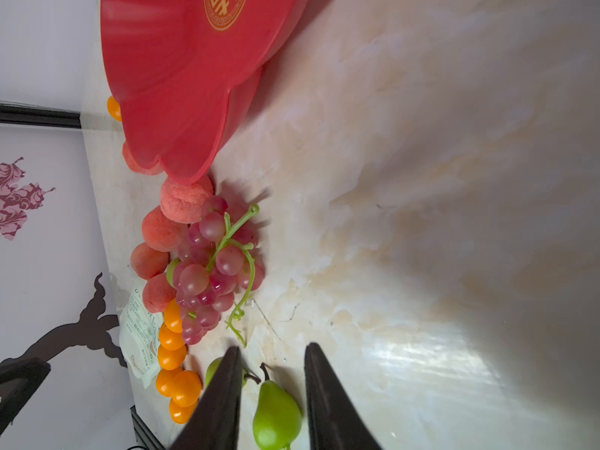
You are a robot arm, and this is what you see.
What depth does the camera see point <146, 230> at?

Roughly 22.0cm.

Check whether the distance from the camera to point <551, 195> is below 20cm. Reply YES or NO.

YES

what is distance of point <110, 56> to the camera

Close to 20.6cm.

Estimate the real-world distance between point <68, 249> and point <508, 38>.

I'd say 82.4cm.

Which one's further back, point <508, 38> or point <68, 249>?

Point <68, 249>.

